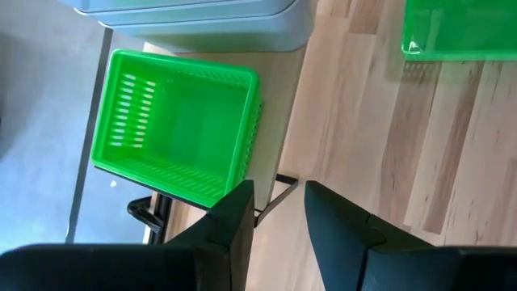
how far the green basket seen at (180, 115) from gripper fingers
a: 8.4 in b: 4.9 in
a
